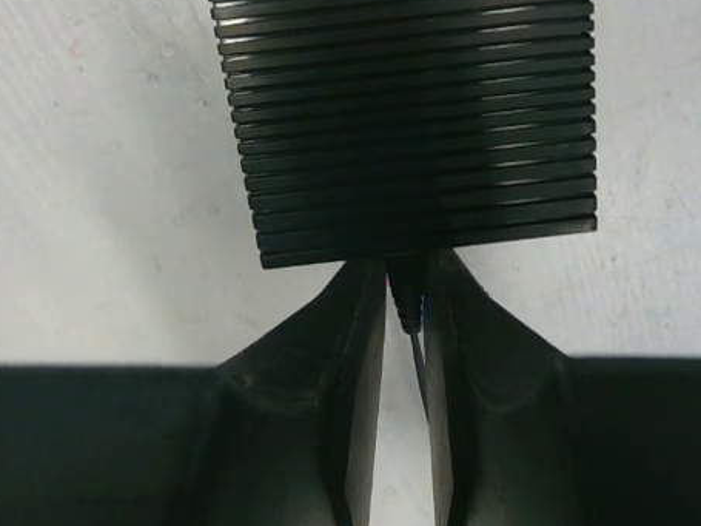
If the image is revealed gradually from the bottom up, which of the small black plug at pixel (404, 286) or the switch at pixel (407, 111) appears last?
The switch.
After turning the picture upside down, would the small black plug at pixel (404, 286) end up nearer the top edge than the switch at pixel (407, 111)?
Yes.
